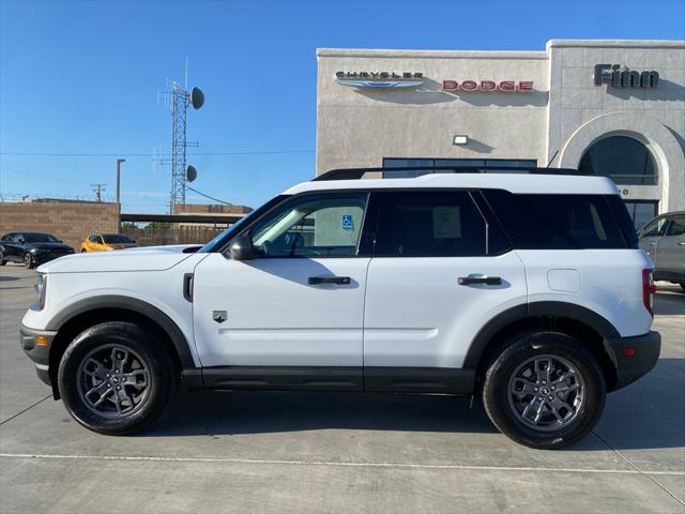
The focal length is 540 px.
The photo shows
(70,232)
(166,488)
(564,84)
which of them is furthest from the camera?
(70,232)

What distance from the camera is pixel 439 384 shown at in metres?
3.99

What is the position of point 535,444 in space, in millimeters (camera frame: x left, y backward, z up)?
(-1436, -4000, -1396)

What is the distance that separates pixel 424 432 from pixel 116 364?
250 centimetres

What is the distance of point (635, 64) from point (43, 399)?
17984mm

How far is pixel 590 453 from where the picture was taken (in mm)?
4008

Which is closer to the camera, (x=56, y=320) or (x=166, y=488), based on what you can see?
(x=166, y=488)

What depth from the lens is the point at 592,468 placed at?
375 centimetres

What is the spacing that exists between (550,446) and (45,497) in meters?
3.43

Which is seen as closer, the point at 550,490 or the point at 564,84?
the point at 550,490

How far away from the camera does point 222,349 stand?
407 cm

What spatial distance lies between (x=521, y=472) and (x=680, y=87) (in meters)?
17.2

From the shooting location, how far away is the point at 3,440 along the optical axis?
4094 mm

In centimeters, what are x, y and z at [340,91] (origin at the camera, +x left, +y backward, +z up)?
(5, -1673, 514)

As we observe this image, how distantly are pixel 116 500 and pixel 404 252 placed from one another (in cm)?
250

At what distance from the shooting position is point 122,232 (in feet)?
124

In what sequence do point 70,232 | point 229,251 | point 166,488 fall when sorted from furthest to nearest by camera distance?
point 70,232, point 229,251, point 166,488

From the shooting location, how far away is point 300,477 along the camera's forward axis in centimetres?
355

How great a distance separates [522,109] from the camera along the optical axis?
55.0ft

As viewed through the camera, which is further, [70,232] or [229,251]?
[70,232]

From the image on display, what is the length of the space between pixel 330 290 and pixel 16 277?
1788cm

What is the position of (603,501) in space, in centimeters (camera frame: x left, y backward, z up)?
(-159, -328, -149)

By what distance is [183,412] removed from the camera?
15.6 ft
